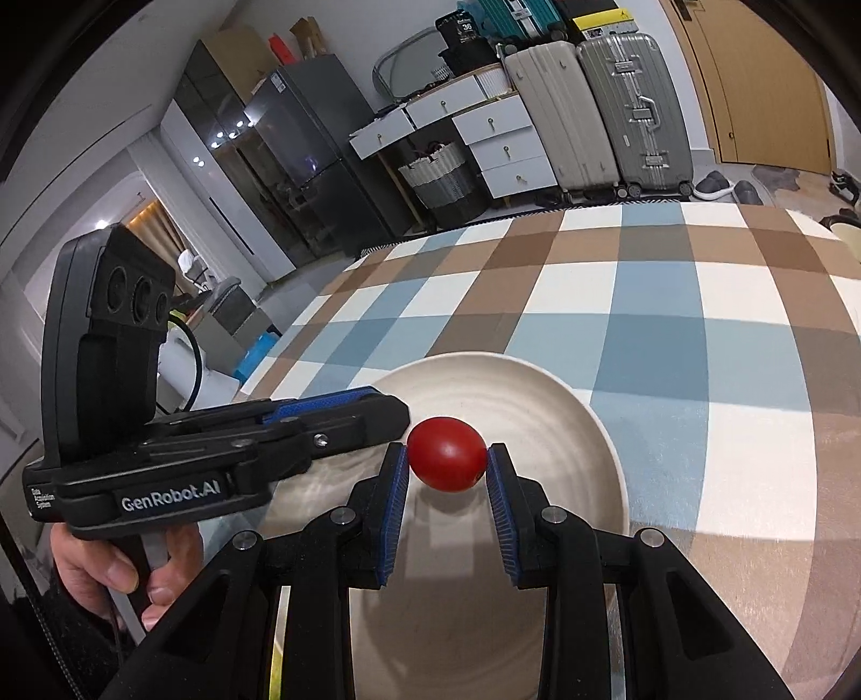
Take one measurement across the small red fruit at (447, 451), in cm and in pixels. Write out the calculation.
True size ≈ 2.9 cm
Opposite edges: (447, 417), (447, 492)
Size in pixels = 492 − 417 = 75 px
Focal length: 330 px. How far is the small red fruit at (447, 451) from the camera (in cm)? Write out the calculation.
Depth = focal length × true size / size in pixels = 330 × 2.9 / 75 = 12.8 cm
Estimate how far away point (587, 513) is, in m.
0.120
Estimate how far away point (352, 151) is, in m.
1.591
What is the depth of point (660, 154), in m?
0.911
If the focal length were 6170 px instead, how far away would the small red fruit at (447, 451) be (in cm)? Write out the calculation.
Depth = focal length × true size / size in pixels = 6170 × 2.9 / 75 = 238.6 cm
